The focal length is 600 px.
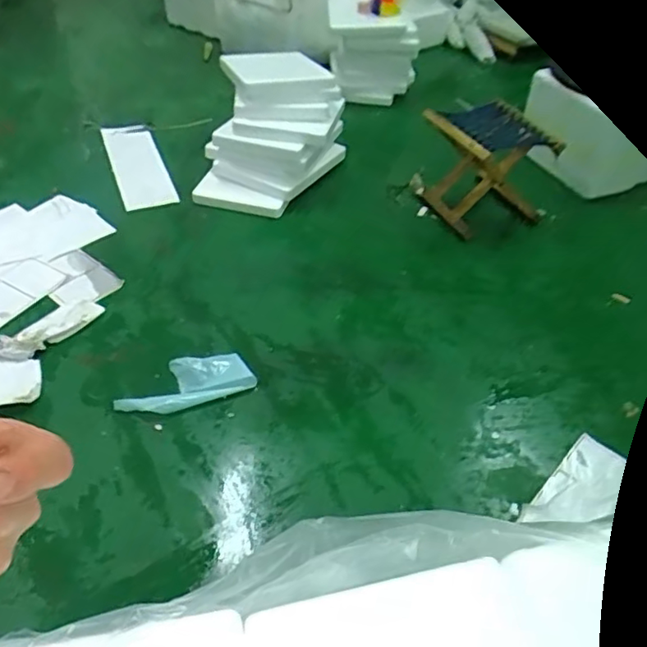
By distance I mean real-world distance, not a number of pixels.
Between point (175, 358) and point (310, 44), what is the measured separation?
139.9 centimetres

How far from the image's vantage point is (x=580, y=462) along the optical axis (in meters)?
1.069

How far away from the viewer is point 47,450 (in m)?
0.209

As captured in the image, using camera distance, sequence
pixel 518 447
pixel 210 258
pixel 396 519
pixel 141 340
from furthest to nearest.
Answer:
pixel 210 258 > pixel 141 340 > pixel 518 447 > pixel 396 519

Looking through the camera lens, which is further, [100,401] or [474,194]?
[474,194]

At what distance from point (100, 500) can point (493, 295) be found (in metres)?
0.978

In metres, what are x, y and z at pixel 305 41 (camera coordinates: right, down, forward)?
(-0.062, -0.992, 2.102)

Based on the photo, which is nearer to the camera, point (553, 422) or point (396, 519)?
point (396, 519)

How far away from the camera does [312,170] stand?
1.509m

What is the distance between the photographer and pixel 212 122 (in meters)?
1.876

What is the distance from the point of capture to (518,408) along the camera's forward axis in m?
1.175

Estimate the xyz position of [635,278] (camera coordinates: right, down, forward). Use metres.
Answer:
(0.748, -0.107, 1.430)

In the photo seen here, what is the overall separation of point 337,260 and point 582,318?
59.3 cm

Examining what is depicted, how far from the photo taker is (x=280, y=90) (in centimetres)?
149.4

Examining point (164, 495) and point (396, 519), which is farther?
point (164, 495)

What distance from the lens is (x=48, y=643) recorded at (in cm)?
52.7

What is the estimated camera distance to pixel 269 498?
100.7 centimetres

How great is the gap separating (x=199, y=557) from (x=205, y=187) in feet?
3.486

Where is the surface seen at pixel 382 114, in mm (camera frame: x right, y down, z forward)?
(204, -727, 2079)

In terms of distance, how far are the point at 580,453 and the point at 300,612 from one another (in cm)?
72.0

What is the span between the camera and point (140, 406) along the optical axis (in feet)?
3.660

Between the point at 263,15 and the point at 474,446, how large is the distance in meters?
1.419

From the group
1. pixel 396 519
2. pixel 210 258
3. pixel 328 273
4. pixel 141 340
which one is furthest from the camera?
pixel 210 258
